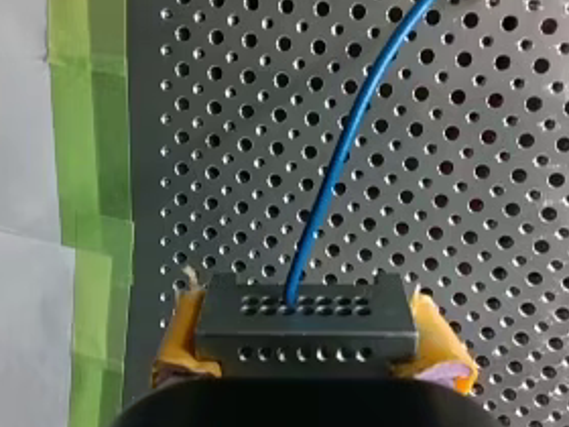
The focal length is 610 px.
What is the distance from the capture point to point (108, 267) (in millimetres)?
417

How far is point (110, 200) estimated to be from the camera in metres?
0.40

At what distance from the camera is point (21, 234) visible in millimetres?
424

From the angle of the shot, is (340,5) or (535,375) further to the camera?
(535,375)

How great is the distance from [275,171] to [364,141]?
0.06 meters

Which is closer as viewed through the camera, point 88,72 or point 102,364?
point 88,72

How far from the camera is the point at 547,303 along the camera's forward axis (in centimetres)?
36.4

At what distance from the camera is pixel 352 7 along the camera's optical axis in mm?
338

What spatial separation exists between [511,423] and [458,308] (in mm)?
88

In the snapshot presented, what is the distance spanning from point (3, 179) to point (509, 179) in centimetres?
32.2

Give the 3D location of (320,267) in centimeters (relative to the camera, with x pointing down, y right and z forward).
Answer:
(3.4, 2.3, 38.7)

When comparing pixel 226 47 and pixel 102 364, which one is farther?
pixel 102 364

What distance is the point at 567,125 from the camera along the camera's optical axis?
0.33 metres

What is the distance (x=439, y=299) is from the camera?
376 mm

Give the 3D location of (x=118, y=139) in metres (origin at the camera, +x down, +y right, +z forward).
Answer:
(-0.046, -0.104, 0.388)

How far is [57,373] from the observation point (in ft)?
1.49

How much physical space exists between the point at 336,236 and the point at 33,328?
0.23 m

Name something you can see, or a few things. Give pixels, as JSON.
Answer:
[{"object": "blue cable", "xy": [348, 137]}, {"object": "connector", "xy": [305, 322]}]
